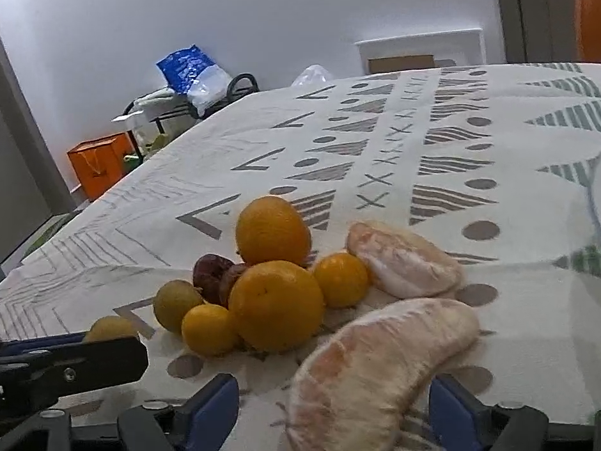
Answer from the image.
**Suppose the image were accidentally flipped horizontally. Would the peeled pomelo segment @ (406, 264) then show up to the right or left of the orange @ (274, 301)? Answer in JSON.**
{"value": "left"}

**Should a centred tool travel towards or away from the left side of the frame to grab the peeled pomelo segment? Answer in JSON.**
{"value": "away from"}

